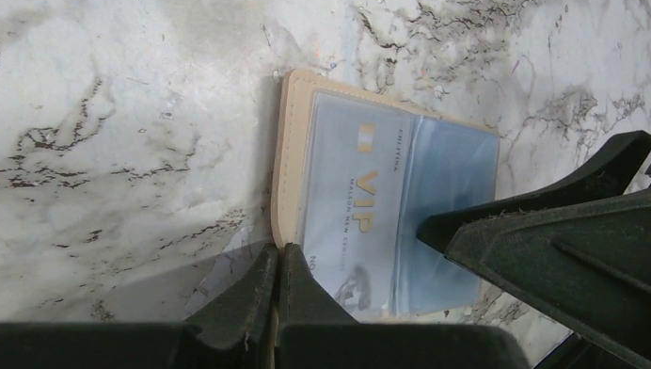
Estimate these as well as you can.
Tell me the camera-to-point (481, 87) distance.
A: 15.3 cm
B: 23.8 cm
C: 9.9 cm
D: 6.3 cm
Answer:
B
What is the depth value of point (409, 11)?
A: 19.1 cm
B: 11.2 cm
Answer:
A
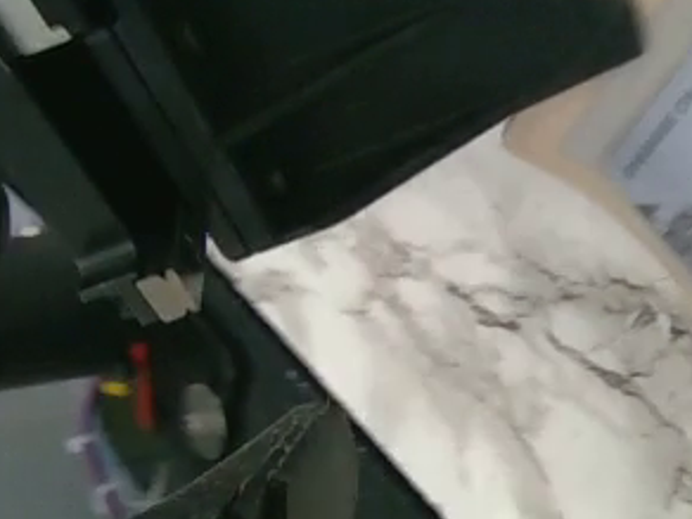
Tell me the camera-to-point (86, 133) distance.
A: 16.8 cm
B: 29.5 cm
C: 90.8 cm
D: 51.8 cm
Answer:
A
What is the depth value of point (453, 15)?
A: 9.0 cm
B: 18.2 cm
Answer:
B
